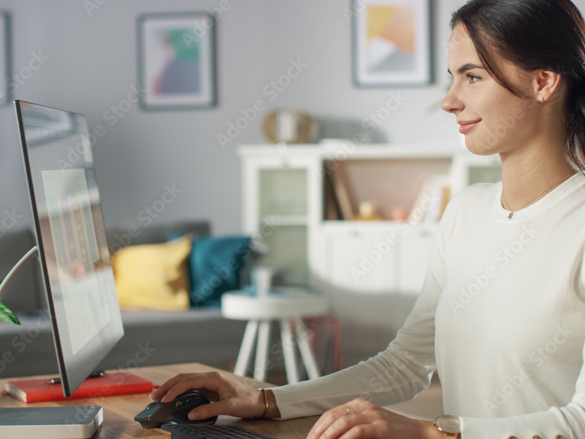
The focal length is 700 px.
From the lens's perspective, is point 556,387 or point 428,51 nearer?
point 556,387

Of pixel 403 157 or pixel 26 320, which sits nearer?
pixel 26 320

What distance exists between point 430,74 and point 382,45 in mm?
345

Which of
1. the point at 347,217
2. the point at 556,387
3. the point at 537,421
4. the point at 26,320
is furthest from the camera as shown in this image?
the point at 347,217

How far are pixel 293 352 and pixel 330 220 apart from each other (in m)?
0.98

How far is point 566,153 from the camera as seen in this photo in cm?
108

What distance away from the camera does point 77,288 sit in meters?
0.93

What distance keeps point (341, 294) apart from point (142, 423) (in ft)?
10.2

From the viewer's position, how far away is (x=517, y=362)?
101cm

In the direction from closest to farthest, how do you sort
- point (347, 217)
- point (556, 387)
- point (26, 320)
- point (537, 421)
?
point (537, 421)
point (556, 387)
point (26, 320)
point (347, 217)

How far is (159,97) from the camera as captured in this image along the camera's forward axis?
4.44 m

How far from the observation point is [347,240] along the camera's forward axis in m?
4.02

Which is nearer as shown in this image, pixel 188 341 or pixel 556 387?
pixel 556 387

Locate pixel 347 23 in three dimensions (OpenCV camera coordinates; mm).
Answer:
(346, -1228, 4373)

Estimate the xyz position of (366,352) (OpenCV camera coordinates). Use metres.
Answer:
(0.42, 0.76, 4.00)

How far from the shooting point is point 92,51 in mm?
4425

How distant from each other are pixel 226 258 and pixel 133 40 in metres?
1.70

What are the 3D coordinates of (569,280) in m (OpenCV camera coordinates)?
(0.38, 0.08, 0.96)

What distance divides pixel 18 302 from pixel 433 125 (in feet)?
8.50

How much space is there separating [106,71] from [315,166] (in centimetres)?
149

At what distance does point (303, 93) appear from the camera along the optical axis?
4.41 metres

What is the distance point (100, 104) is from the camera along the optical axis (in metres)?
4.43

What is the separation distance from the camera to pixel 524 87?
1.03m
